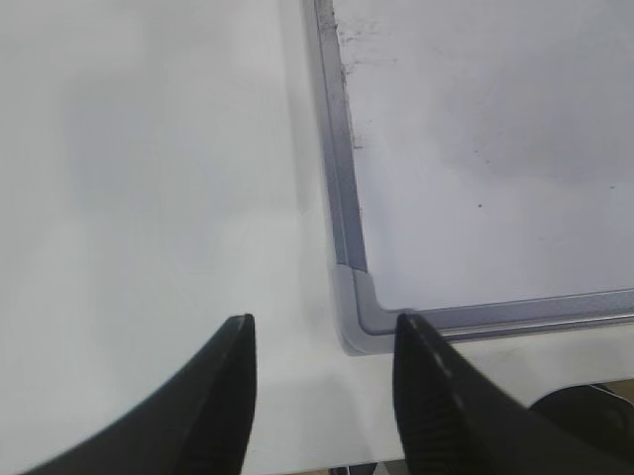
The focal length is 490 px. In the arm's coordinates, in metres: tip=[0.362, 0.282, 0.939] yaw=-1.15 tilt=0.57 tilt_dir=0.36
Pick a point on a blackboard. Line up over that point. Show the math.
Blackboard: pixel (352, 308)
Spot straight below the gripper: (311, 341)
Gap right in the image ≈ 0.021 m
Gap up in the image ≈ 0.018 m
Image right, in the arm's axes = (cos(yaw), sin(yaw)) = (cos(-1.15), sin(-1.15)) = (0.408, -0.913)
Image up, in the arm's axes = (-sin(yaw), cos(yaw)) = (0.913, 0.408)
Move = gap right · image right + gap up · image up = 0.021 · (0.408, -0.913) + 0.018 · (0.913, 0.408) = (0.025, -0.012) m
New position = tip + move = (0.362, 0.282) + (0.025, -0.012) = (0.387, 0.270) m
Distance to move = √(0.025² + (-0.012)²) = 0.028 m
Lined up before the move (within 0.02 m)? 0.028 ≥ 0.02, so no
